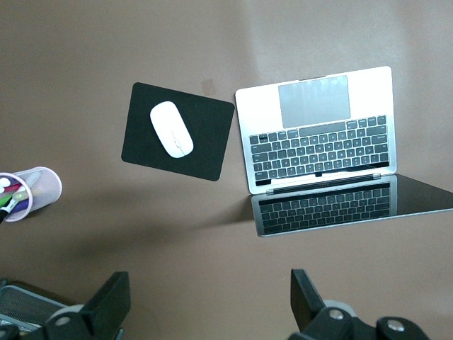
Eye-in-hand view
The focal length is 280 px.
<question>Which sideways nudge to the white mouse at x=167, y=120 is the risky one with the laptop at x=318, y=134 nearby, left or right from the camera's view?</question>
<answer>Right.</answer>
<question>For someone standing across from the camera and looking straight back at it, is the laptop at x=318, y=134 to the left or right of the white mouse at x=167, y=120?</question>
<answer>Left.</answer>
